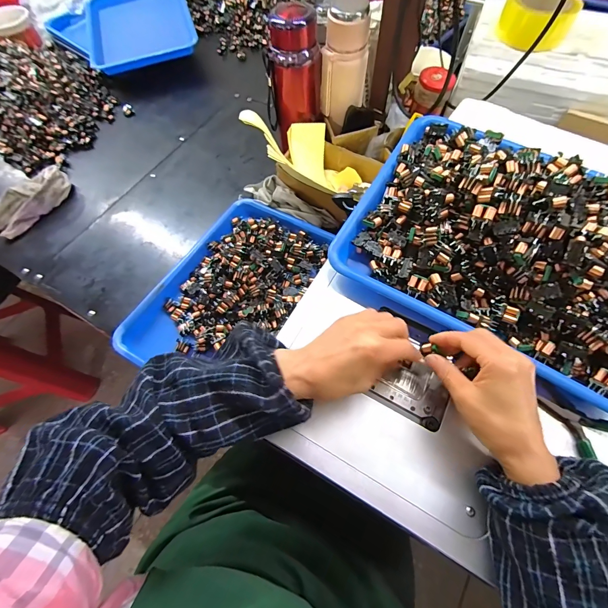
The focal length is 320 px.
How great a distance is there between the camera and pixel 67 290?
527 millimetres

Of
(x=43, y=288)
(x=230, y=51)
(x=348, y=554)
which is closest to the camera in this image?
(x=348, y=554)

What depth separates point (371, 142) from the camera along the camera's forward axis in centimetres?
56.8

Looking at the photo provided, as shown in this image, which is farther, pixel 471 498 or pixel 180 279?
pixel 180 279

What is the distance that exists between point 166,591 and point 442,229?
1.252 feet

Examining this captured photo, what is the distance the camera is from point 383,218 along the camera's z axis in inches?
14.05

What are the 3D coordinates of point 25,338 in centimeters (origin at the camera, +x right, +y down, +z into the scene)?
(-109.9, 13.6, 125.8)

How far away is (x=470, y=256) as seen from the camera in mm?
323

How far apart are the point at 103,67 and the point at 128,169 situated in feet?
0.929

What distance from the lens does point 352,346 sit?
0.256 metres

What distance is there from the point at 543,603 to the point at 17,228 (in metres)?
0.847

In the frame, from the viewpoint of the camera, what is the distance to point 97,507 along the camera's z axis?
0.210 meters

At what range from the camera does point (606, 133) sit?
1.759ft

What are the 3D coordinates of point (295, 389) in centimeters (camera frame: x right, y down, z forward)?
(-0.7, 7.0, 26.2)

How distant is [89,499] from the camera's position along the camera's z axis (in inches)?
8.17

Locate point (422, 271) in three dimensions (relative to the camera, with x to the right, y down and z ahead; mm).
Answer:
(123, -34, 330)

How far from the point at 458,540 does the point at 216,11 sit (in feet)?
4.154

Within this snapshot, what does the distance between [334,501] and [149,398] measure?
1.119 feet

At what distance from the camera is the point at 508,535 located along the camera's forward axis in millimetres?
223

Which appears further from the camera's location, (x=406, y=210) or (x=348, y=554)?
(x=348, y=554)

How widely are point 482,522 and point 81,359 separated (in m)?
1.506

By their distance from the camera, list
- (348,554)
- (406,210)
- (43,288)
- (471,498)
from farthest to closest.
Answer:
(43,288)
(348,554)
(406,210)
(471,498)

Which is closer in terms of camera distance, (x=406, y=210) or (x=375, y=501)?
(x=375, y=501)
